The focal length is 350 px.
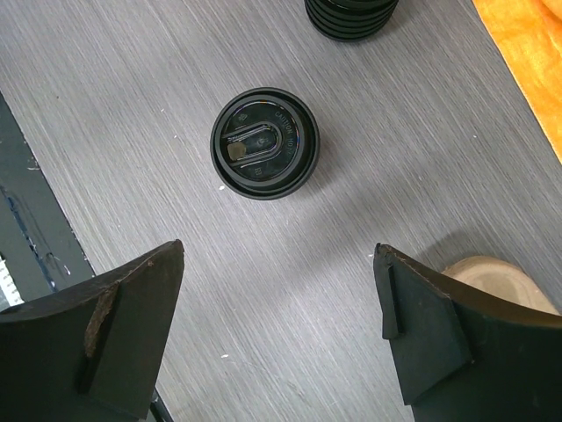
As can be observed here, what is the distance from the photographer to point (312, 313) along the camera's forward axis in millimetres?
362

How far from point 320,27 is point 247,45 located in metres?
0.084

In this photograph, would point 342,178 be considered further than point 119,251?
No

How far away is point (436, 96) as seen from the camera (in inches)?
13.24

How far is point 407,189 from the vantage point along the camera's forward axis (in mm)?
343

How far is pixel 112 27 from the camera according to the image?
401 mm

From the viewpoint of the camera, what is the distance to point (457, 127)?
333 mm

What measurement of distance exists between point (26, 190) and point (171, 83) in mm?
230

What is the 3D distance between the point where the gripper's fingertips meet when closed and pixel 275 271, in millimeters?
225

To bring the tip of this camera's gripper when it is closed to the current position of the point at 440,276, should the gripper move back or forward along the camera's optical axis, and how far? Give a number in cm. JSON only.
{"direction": "back", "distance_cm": 4.6}

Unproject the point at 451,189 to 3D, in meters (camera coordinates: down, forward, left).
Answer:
(-0.021, 0.335, -0.166)

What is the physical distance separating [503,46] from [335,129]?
17.4 centimetres

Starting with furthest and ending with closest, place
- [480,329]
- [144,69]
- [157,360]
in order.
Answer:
[144,69]
[157,360]
[480,329]

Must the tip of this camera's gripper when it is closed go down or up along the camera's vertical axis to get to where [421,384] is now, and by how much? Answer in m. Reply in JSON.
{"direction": "down", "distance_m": 0.032}

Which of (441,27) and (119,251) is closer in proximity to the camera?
(441,27)

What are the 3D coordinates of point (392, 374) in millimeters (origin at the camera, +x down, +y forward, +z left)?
(166, 348, -112)

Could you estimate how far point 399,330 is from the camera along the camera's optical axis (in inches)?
4.54

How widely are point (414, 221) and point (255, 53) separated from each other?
24.3 centimetres

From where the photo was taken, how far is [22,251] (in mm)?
425

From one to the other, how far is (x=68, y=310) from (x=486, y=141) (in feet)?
1.190

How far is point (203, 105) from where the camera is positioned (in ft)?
1.252

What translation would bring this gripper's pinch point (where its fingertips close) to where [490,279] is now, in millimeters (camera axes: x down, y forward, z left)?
(37, 126, -171)

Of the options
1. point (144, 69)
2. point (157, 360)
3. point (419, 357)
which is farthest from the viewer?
point (144, 69)

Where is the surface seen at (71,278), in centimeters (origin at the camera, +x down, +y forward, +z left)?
(8.3, 41.6, 25.8)

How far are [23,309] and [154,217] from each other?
1.088ft

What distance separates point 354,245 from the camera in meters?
0.353

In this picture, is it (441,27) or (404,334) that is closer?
(404,334)
